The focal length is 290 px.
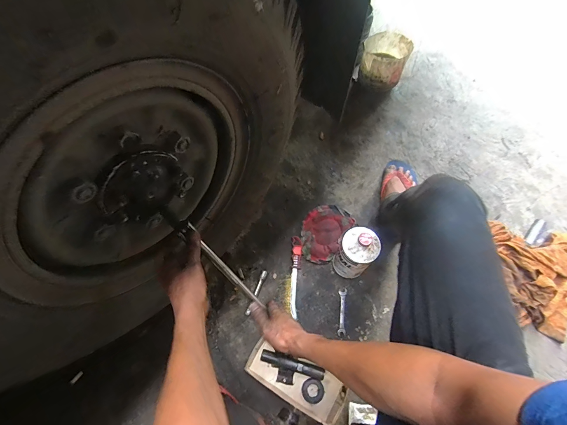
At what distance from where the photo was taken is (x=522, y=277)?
73.6 centimetres

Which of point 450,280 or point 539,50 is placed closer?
point 450,280

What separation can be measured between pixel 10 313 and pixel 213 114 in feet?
1.27

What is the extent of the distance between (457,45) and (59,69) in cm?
127.0

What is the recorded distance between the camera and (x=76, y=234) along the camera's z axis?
1.360 ft

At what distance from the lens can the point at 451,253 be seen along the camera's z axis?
1.205ft

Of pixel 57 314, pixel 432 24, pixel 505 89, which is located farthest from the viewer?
pixel 432 24

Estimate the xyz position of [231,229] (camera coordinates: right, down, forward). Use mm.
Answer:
(-123, 41, 685)

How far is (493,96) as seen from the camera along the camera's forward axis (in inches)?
42.20

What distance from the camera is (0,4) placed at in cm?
18.1

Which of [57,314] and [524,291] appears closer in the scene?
[57,314]

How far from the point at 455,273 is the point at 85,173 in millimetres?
498

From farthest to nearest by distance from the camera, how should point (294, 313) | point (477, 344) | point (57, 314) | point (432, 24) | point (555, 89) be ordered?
point (432, 24)
point (555, 89)
point (294, 313)
point (57, 314)
point (477, 344)

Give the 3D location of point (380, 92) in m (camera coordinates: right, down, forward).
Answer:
(0.351, -0.435, 1.042)

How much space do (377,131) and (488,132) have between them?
37.7 centimetres

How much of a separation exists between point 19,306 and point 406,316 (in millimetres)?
521

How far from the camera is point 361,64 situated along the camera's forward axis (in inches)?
40.16

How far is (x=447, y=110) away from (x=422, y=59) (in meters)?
0.25

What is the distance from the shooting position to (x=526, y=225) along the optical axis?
853mm

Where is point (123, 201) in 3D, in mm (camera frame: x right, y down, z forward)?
(-232, -15, 416)

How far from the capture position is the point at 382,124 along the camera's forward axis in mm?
1015

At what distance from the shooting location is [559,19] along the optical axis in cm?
62.9

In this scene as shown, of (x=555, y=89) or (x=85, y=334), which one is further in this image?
(x=555, y=89)
